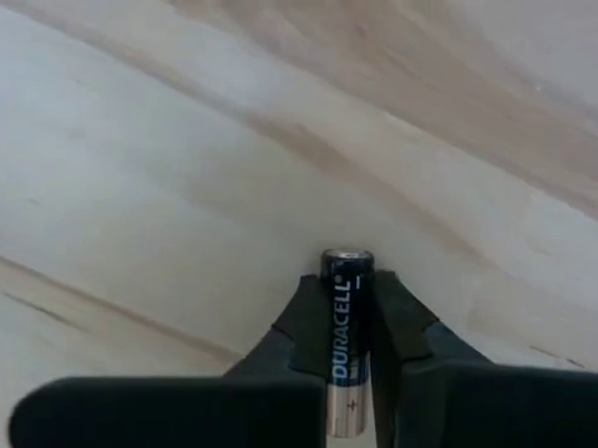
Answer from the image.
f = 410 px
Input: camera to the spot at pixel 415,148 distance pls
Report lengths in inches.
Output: 4.3 inches
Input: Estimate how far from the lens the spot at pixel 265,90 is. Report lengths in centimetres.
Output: 10.7 centimetres
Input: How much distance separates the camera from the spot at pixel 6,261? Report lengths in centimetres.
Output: 11.0 centimetres
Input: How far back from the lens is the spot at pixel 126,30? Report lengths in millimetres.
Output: 104 millimetres
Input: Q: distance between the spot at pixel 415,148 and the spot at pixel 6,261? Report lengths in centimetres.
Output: 11.8 centimetres
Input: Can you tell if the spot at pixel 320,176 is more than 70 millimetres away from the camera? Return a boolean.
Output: true
